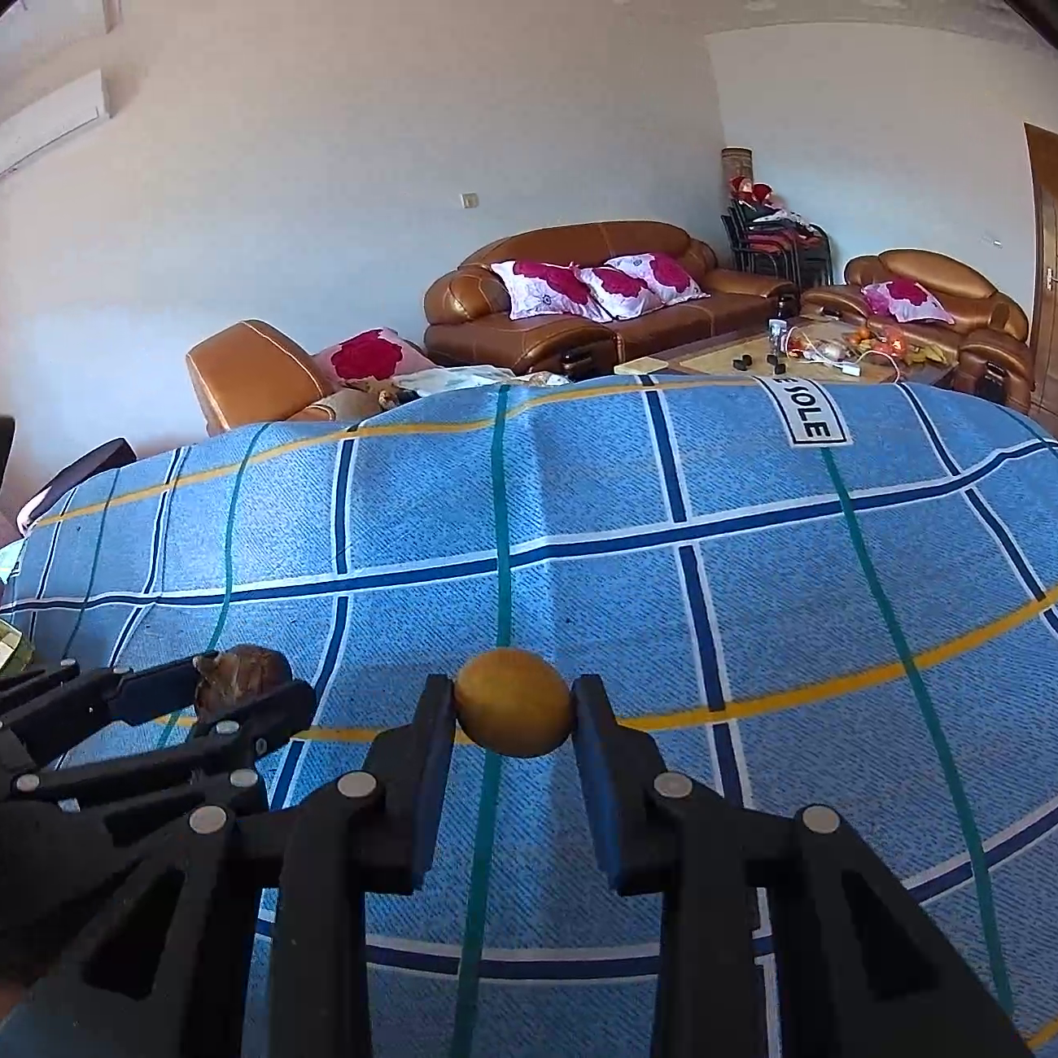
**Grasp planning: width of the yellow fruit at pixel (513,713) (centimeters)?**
Somewhere near 2.6 cm.

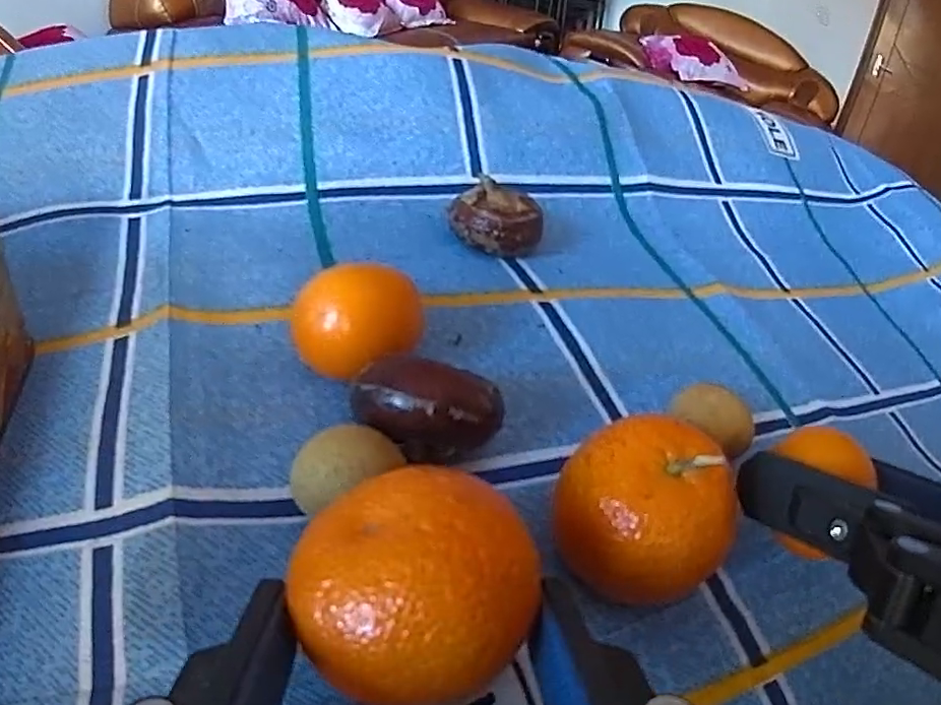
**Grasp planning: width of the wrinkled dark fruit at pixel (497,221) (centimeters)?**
Somewhere near 4.0 cm.

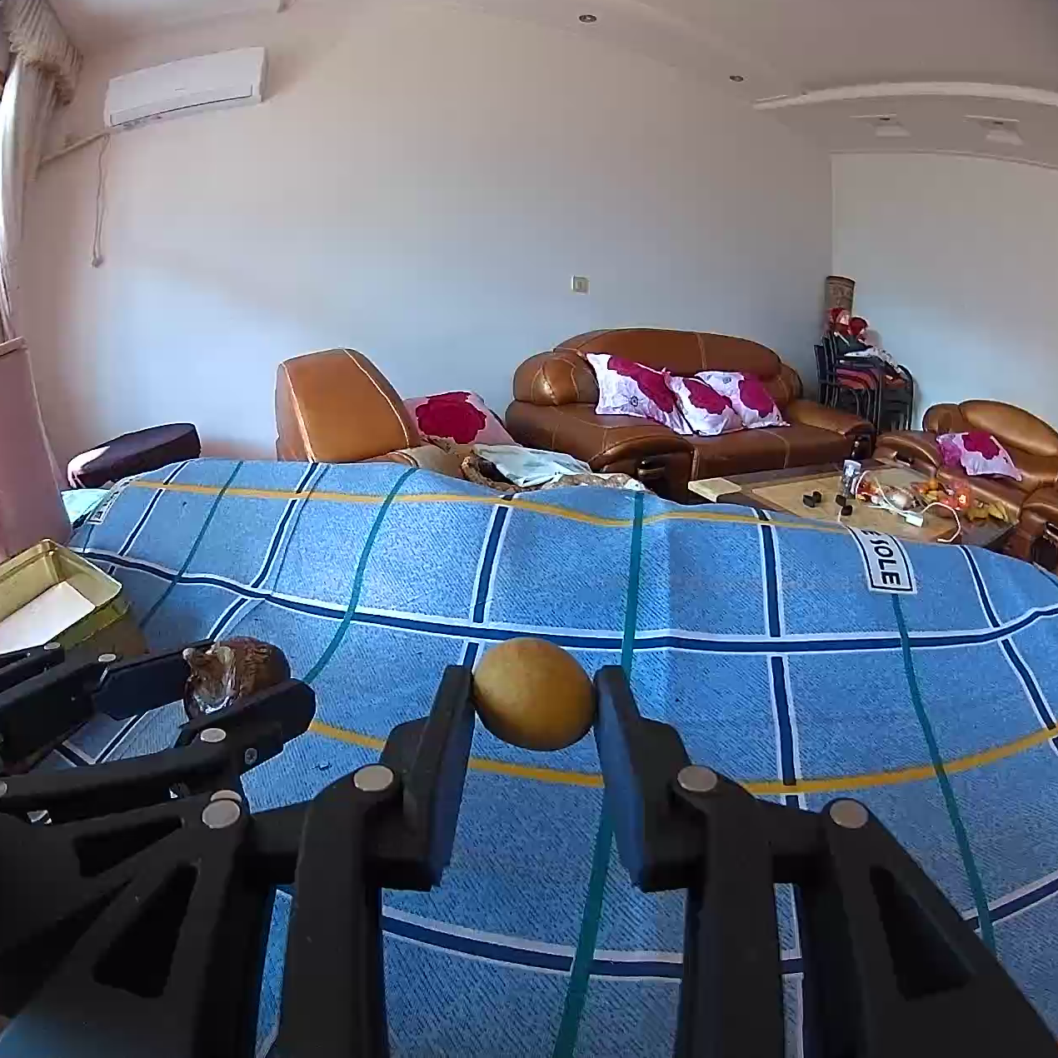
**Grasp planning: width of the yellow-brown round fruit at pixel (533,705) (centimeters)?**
Somewhere near 2.7 cm.

